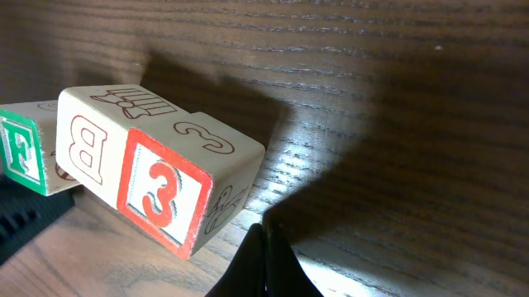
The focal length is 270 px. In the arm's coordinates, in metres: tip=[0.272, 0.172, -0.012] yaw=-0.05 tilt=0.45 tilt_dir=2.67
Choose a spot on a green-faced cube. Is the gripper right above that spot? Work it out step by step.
Green-faced cube: at (28, 119)
Going straight down, the gripper lands at: (265, 239)
Gap right in the picture ~ -0.076 m
Gap up in the picture ~ 0.043 m
Picture right, in the arm's axes = (cos(yaw), sin(yaw)) = (cos(-0.05), sin(-0.05)) = (0.999, -0.050)
Picture up, in the arm's axes = (-sin(yaw), cos(yaw)) = (0.050, 0.999)
Move = gap right * picture right + gap up * picture up = -0.076 * (0.999, -0.050) + 0.043 * (0.050, 0.999) = (-0.074, 0.047) m
Target = tip + move = (0.272, 0.172) + (-0.074, 0.047) = (0.198, 0.219) m
Distance to move = sqrt((-0.074)**2 + 0.047**2) = 0.088 m
Lined up (within 0.02 m)? 0.088 >= 0.02, so no
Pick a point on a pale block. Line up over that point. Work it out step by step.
Pale block: at (103, 110)
Going straight down, the gripper lands at: (265, 239)
Gap right in the picture ~ -0.040 m
Gap up in the picture ~ 0.048 m
Picture right, in the arm's axes = (cos(yaw), sin(yaw)) = (cos(-0.05), sin(-0.05)) = (0.999, -0.050)
Picture up, in the arm's axes = (-sin(yaw), cos(yaw)) = (0.050, 0.999)
Move = gap right * picture right + gap up * picture up = -0.040 * (0.999, -0.050) + 0.048 * (0.050, 0.999) = (-0.038, 0.050) m
Target = tip + move = (0.272, 0.172) + (-0.038, 0.050) = (0.234, 0.222) m
Distance to move = sqrt((-0.038)**2 + 0.050**2) = 0.063 m
Lined up already (within 0.02 m)? 0.063 >= 0.02, so no
